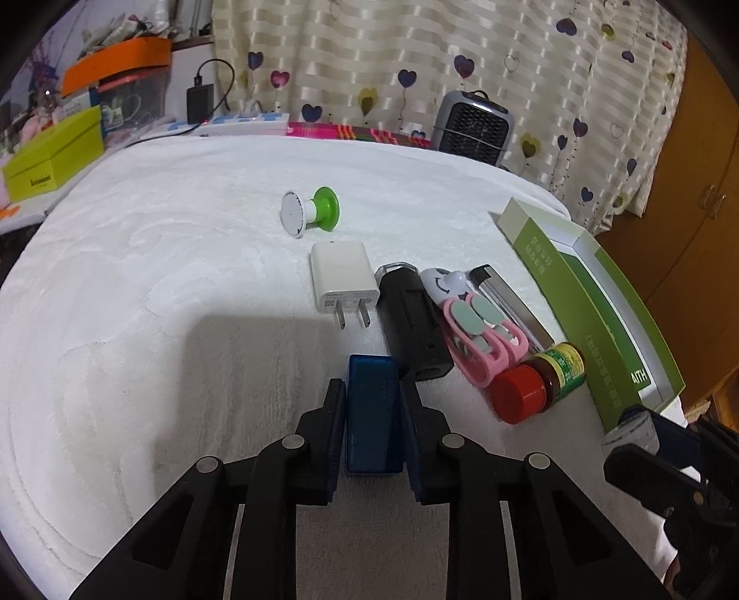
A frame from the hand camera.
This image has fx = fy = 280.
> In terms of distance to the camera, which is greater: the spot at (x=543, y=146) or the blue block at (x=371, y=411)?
the spot at (x=543, y=146)
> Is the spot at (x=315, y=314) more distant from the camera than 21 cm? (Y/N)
N
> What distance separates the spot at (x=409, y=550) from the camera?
approximately 8.5 cm
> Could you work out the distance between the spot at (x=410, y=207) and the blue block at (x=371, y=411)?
approximately 19.9 cm
